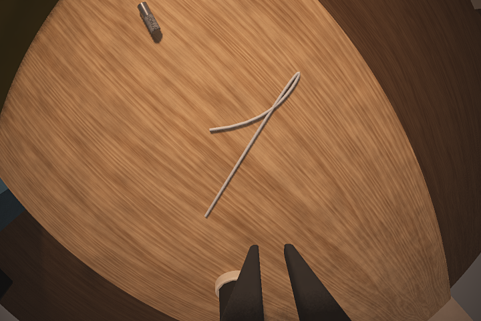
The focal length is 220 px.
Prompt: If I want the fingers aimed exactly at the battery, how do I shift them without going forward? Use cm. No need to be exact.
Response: left: 14 cm; up: 19 cm

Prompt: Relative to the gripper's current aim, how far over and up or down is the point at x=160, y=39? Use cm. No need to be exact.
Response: left: 13 cm; up: 17 cm

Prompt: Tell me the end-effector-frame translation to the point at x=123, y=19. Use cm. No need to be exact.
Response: left: 19 cm; up: 21 cm; forward: 19 cm

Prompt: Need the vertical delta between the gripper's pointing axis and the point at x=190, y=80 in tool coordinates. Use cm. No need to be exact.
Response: up: 11 cm

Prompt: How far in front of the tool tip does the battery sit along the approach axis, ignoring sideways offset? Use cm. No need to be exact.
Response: about 18 cm

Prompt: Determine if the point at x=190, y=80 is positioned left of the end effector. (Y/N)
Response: Y

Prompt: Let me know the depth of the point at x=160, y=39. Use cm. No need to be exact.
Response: about 26 cm

